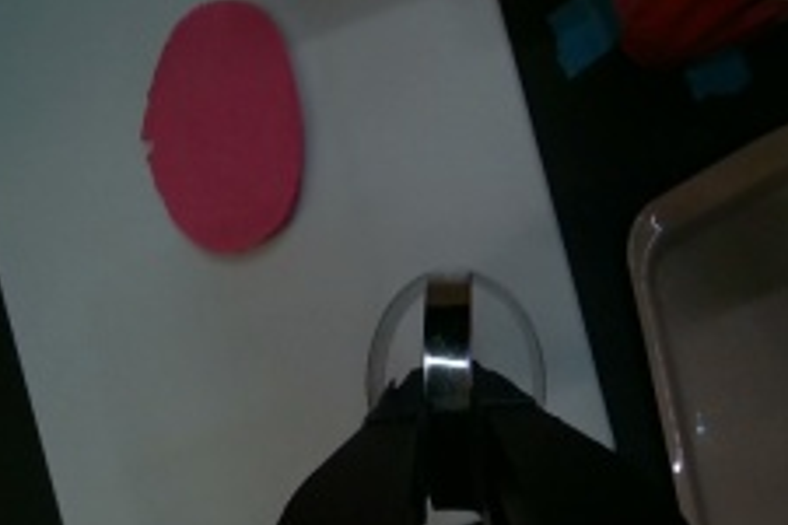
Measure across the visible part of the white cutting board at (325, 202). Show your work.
True size ≈ 27.3 cm
Edges: (4, 286), (533, 148)
Size in the image = √((533 − 4)² + (286 − 148)²) = 547 px
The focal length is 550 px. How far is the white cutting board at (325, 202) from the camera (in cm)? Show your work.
Depth = focal length × true size ÷ size in the image = 550 × 27.3 ÷ 547 = 27.4 cm
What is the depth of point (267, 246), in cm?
26.5
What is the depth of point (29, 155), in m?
0.279
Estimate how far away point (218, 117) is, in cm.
26.6
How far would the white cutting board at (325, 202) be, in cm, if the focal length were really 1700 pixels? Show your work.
Depth = focal length × true size ÷ size in the image = 1700 × 27.3 ÷ 547 = 84.8 cm
